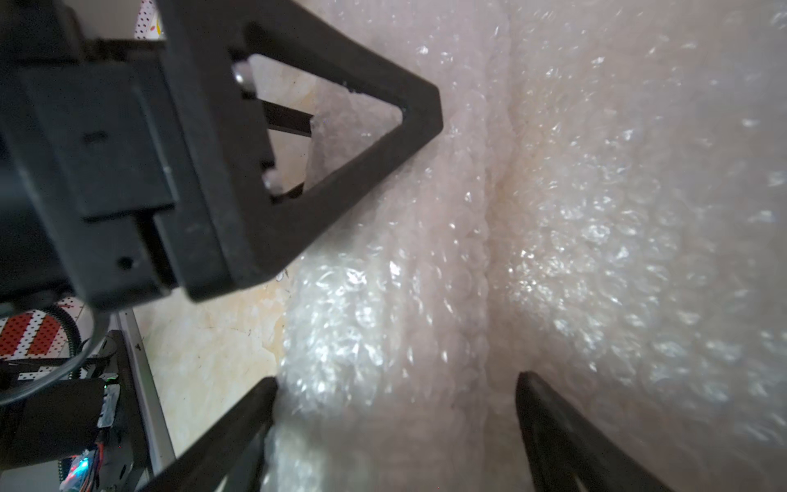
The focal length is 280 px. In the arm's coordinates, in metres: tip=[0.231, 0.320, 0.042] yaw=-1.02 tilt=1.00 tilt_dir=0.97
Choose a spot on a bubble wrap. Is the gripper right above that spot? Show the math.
Bubble wrap: pixel (332, 443)
Where the gripper would land: (438, 393)
Offset right in the image ≈ -0.013 m
Offset up in the image ≈ -0.011 m
Image right, in the arm's axes = (cos(yaw), sin(yaw)) = (cos(-1.02), sin(-1.02)) = (0.523, -0.852)
Image up, in the arm's axes = (-sin(yaw), cos(yaw)) = (0.852, 0.523)
Move = offset right · image right + offset up · image up = -0.013 · (0.523, -0.852) + (-0.011) · (0.852, 0.523) = (-0.016, 0.005) m
Goal = tip + move = (0.231, 0.320) + (-0.016, 0.005) = (0.215, 0.325) m
Distance to move = √((-0.016)² + 0.005²) = 0.017 m
Lined up (within 0.02 m)? 0.017 < 0.02, so yes
